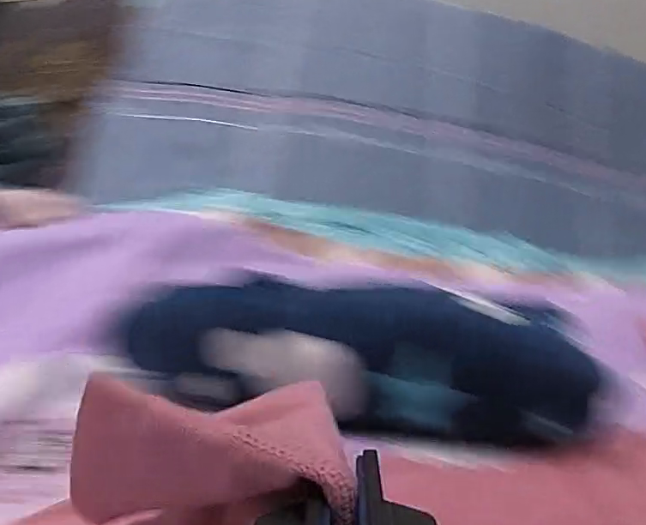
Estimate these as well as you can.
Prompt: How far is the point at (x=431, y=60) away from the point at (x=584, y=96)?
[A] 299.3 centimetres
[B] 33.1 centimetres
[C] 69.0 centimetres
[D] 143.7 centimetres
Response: B

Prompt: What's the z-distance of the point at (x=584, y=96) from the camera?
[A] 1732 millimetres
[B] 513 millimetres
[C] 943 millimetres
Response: C

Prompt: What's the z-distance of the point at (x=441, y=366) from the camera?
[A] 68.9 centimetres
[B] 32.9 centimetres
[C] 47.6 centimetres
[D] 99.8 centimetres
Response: B

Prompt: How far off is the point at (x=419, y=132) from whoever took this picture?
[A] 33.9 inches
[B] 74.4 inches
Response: A

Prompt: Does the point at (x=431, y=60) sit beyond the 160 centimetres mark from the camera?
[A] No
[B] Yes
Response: A

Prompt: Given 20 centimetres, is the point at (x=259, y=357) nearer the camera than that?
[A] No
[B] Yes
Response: A

